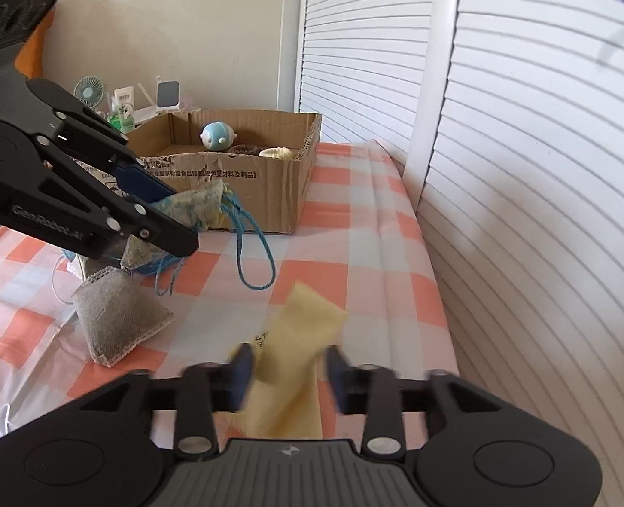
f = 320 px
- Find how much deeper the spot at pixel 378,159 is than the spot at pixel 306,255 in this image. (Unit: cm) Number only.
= 22.6
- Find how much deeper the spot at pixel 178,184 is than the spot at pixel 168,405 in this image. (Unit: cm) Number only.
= 19.9
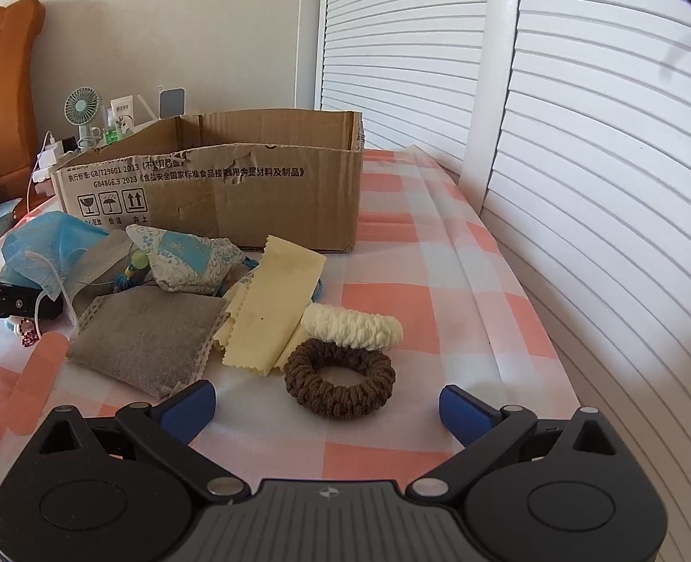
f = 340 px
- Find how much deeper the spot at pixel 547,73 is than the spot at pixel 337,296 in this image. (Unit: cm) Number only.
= 4.8
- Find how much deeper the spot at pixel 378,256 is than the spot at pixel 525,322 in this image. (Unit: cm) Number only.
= 5.2
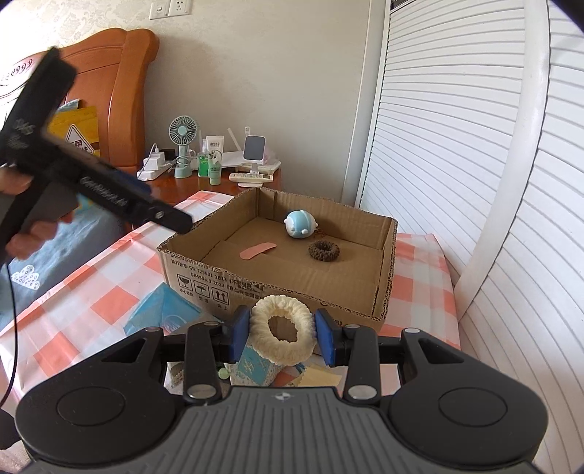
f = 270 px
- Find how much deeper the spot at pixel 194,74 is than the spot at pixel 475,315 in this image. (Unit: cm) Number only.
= 50.9
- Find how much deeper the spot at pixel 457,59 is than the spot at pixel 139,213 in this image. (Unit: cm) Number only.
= 20.9
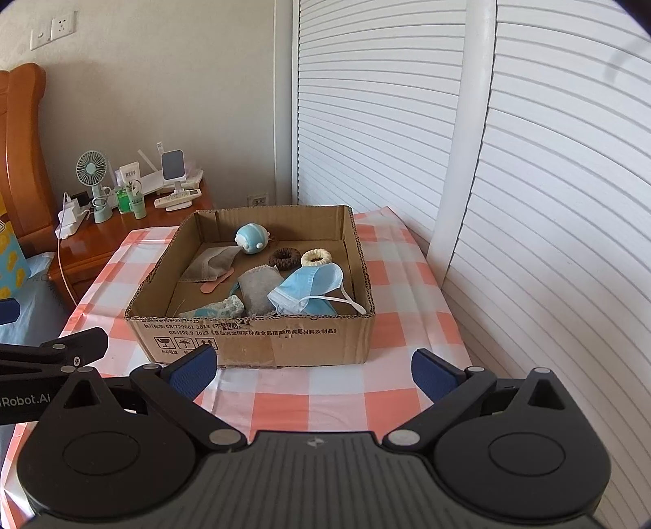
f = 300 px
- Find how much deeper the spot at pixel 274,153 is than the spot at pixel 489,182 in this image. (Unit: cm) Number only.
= 72.0
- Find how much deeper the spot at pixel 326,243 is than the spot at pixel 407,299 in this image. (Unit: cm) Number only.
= 9.0
